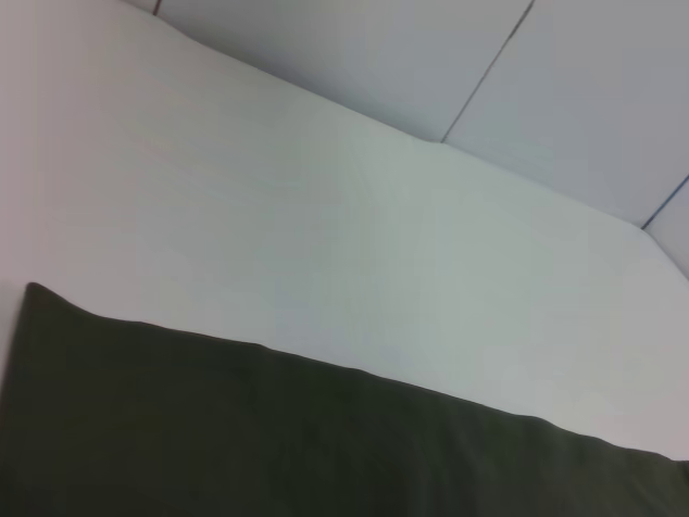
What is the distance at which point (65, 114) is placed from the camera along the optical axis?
0.506 metres

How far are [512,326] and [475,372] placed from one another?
101mm

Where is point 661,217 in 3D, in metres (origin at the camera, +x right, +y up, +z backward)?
(0.483, 0.062, -1.026)

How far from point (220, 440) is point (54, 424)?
7.8cm

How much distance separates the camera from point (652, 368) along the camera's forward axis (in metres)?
0.660

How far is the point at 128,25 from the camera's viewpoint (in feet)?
2.292

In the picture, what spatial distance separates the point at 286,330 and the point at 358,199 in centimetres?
23.5

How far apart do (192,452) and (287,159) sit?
36.4cm

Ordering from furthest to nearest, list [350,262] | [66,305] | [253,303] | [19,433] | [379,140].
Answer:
[379,140] → [350,262] → [253,303] → [66,305] → [19,433]

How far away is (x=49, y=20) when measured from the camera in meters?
0.619

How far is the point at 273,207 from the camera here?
548 mm

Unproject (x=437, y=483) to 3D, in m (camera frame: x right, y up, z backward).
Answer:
(0.052, -0.128, -0.376)

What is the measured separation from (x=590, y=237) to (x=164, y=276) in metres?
0.636

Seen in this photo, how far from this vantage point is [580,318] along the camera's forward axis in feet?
2.189

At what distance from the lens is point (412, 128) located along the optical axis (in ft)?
2.823

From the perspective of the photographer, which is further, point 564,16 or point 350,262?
point 564,16

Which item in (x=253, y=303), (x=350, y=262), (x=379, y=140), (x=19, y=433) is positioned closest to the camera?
(x=19, y=433)

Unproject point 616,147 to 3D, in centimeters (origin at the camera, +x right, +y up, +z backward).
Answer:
(38.0, 15.6, -93.8)

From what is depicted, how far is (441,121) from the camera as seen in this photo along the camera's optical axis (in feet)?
2.833

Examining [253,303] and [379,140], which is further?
[379,140]

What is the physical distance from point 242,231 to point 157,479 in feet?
0.759

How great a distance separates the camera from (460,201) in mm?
755
